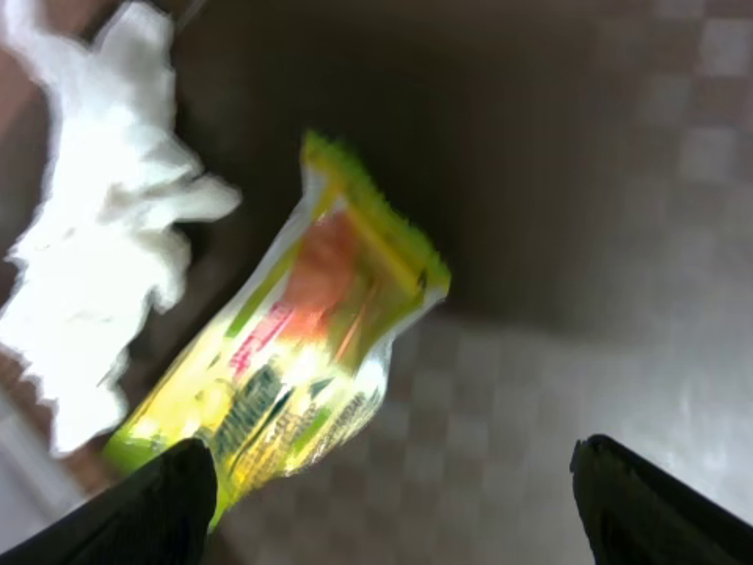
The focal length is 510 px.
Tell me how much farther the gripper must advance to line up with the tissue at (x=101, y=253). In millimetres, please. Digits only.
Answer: 70
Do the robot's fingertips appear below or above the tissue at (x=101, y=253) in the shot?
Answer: below
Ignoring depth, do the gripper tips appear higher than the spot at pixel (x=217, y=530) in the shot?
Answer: yes
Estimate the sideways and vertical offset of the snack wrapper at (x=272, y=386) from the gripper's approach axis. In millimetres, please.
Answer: 36 to the left / 28 down
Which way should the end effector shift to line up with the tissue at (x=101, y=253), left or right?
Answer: left
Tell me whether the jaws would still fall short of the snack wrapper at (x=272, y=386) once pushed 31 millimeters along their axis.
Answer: yes
